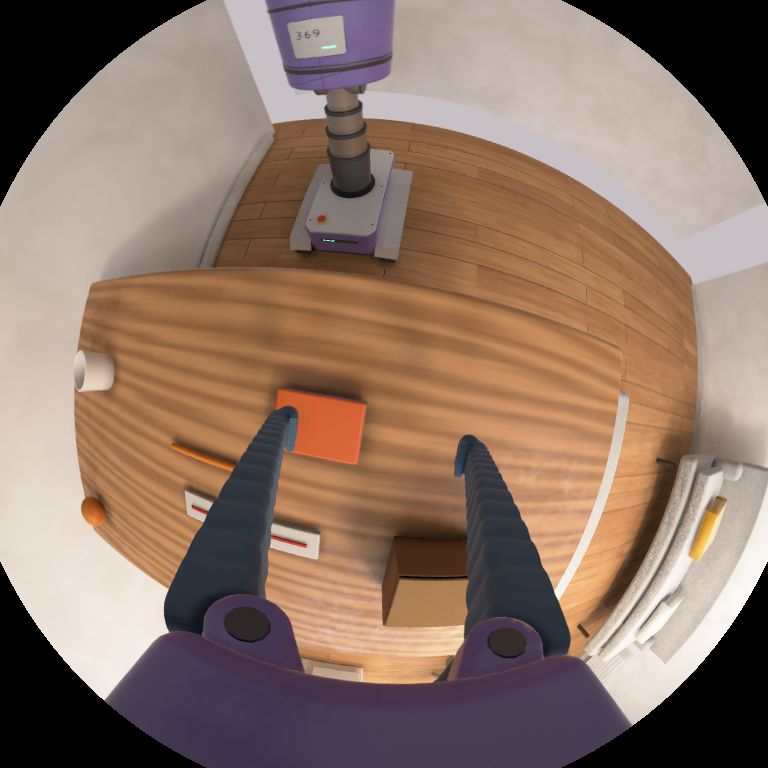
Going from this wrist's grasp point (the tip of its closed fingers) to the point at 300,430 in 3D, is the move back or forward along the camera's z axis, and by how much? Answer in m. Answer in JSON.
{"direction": "forward", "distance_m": 0.043}

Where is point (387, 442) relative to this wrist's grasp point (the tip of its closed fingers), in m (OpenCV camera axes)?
(0.013, 0.019, 0.074)

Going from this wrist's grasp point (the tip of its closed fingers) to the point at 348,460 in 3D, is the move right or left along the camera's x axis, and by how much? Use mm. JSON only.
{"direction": "left", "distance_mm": 41}

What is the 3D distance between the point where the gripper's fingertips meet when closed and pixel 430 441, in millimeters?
110

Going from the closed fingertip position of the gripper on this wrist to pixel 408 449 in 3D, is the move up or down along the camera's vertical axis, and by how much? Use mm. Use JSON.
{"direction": "down", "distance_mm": 30}

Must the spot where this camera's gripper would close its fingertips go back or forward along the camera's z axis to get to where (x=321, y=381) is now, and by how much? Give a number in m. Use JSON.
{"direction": "forward", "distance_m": 0.072}

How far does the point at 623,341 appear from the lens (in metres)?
1.141

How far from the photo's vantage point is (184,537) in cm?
36.1

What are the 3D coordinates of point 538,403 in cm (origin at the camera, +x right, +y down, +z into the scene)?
(26.0, 3.3, 37.5)

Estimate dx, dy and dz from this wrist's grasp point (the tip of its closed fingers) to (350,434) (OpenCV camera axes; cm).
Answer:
(-3.8, 0.1, 4.5)

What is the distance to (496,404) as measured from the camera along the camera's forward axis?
0.373 metres

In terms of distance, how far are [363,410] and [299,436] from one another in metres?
0.098

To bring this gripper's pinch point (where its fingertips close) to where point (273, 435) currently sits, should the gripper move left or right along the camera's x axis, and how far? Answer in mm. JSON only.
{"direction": "left", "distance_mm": 77}

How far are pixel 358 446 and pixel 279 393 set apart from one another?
133mm

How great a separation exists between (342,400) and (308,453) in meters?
0.091

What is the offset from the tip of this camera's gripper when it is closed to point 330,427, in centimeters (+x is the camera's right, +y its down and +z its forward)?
(-6.5, -0.8, 4.4)

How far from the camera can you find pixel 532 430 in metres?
0.374

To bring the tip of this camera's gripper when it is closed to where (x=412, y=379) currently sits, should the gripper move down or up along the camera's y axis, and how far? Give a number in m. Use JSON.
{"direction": "up", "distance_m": 0.074}

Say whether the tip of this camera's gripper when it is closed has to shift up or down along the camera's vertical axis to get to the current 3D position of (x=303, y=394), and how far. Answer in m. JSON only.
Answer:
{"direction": "up", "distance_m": 0.053}

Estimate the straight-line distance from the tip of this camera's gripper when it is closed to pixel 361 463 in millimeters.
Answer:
93
